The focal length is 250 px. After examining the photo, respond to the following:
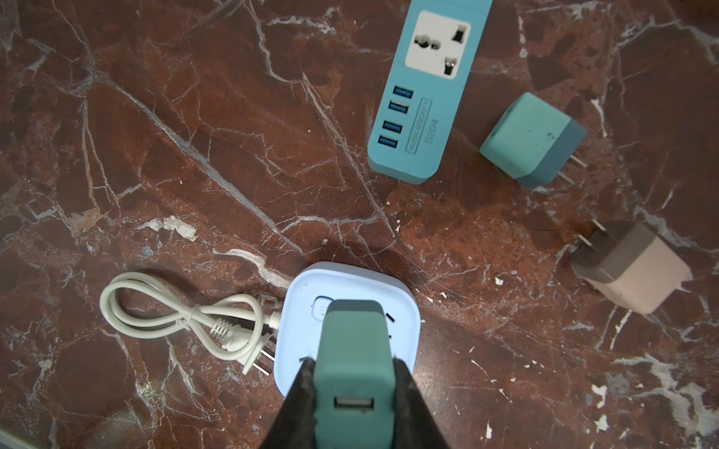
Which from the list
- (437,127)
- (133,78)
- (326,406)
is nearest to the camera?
(326,406)

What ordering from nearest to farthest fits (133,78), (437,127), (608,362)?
(437,127) → (608,362) → (133,78)

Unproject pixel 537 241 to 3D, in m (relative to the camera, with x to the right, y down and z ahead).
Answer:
(0.142, 0.011, 0.192)

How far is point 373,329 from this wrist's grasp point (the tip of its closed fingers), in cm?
1.7

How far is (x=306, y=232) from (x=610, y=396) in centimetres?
26.1

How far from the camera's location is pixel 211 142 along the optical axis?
0.21 m

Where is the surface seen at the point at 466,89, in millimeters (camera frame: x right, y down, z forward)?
(88, -96, 192)

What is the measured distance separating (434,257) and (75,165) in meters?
0.32

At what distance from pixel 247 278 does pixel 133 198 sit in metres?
0.12

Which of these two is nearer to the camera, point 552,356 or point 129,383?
point 552,356

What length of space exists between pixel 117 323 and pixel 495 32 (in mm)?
378

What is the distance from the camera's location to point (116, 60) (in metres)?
0.22

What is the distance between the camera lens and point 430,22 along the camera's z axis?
16.3 centimetres

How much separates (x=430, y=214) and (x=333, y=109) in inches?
4.32

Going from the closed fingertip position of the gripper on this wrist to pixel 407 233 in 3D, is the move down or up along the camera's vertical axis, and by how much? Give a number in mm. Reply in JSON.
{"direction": "up", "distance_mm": 45}

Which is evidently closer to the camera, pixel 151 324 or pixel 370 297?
pixel 370 297

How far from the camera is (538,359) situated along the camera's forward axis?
7.70 inches

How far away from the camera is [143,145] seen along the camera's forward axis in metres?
0.22

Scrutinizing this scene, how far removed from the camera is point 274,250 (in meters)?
0.21

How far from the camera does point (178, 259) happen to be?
22.0 cm

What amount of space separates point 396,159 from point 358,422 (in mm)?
137

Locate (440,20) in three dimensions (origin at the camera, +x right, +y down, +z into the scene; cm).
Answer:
(5.8, -12.4, 16.2)

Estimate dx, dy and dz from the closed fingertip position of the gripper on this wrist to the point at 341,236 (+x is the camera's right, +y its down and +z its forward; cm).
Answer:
(-0.6, -4.2, 11.2)

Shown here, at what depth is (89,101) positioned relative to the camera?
22.2cm

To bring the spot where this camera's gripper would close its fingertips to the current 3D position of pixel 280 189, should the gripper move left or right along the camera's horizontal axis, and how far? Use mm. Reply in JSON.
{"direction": "left", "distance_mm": 56}

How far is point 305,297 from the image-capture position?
0.18 m

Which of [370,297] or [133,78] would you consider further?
[133,78]
